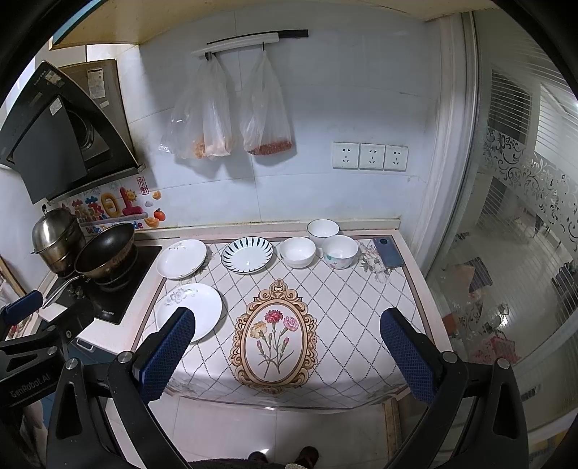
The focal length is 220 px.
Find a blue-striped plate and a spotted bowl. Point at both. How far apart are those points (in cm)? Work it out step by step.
Blue-striped plate: at (247, 254), depth ≈ 78.9 cm
Spotted bowl: at (339, 251), depth ≈ 74.7 cm
Offset in the image plane ≈ 31.7 cm
Depth offset = 78.9 − 74.7 = 4.2 cm
Straight-line distance = √(offset in the image plane² + depth offset²) = √(31.7² + 4.2²) = 32.0 cm
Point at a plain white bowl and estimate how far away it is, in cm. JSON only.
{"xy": [297, 251], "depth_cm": 75.0}
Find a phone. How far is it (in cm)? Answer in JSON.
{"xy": [387, 251], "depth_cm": 75.1}
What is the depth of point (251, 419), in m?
0.933
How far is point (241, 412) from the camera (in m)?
0.965
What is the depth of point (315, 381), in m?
0.438
